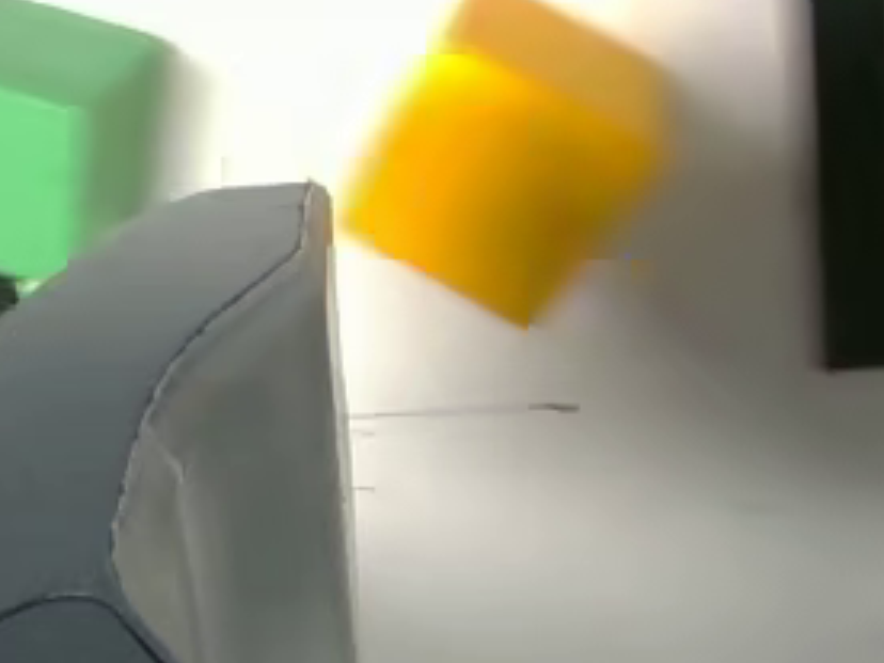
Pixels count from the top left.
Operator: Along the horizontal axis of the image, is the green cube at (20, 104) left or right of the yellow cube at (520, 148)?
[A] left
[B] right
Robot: [A] left
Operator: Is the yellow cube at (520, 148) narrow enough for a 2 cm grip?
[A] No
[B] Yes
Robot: [A] No
